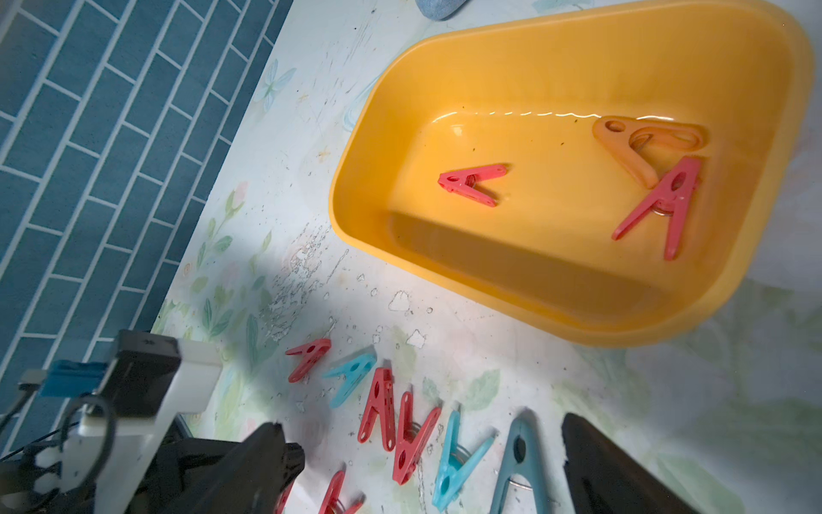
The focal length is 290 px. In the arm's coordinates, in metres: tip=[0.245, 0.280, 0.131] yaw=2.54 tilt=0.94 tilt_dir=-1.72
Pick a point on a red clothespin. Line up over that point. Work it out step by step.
Red clothespin: pixel (669, 198)
Going straight down, the gripper lands at: (508, 406)
Offset right in the image ≈ 0.106 m
Offset up in the image ≈ 0.108 m
Image right, in the arm's axes = (cos(yaw), sin(yaw)) = (cos(2.54), sin(2.54)) = (-0.824, 0.566)
Image up, in the arm's axes = (-sin(yaw), cos(yaw)) = (-0.566, -0.824)
Move = offset right × image right + offset up × image up = 0.106 × (-0.824, 0.566) + 0.108 × (-0.566, -0.824) = (-0.148, -0.029) m
Target = tip + move = (0.245, 0.280) + (-0.148, -0.029) = (0.097, 0.251) m
Distance to move = √((-0.148)² + (-0.029)²) = 0.151 m
Lined up before the move (within 0.02 m)? 0.151 ≥ 0.02, so no
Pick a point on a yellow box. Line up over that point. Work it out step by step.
Yellow box: pixel (501, 93)
Going straight down, the gripper lands at: (508, 406)
Offset right in the image ≈ 0.022 m, after correcting for the viewing angle (in raw pixels, the point is left of the landing spot)
Offset up in the image ≈ 0.220 m
Image right, in the arm's axes = (cos(yaw), sin(yaw)) = (cos(2.54), sin(2.54)) = (-0.824, 0.566)
Image up, in the arm's axes = (-sin(yaw), cos(yaw)) = (-0.566, -0.824)
Move = offset right × image right + offset up × image up = 0.022 × (-0.824, 0.566) + 0.220 × (-0.566, -0.824) = (-0.143, -0.169) m
Target = tip + move = (0.245, 0.280) + (-0.143, -0.169) = (0.102, 0.111) m
Distance to move = √((-0.143)² + (-0.169)²) = 0.221 m
Lined up before the move (within 0.02 m)? 0.221 ≥ 0.02, so no
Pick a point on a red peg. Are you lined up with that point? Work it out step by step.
Red peg: pixel (381, 393)
Going straight down, the gripper lands at: (508, 406)
Offset right in the image ≈ -0.095 m
Offset up in the image ≈ 0.005 m
Image right, in the arm's axes = (cos(yaw), sin(yaw)) = (cos(2.54), sin(2.54)) = (-0.824, 0.566)
Image up, in the arm's axes = (-sin(yaw), cos(yaw)) = (-0.566, -0.824)
Move = offset right × image right + offset up × image up = -0.095 × (-0.824, 0.566) + 0.005 × (-0.566, -0.824) = (0.075, -0.058) m
Target = tip + move = (0.245, 0.280) + (0.075, -0.058) = (0.320, 0.222) m
Distance to move = √(0.075² + (-0.058)²) = 0.095 m
Lined up (within 0.02 m)? 0.095 ≥ 0.02, so no
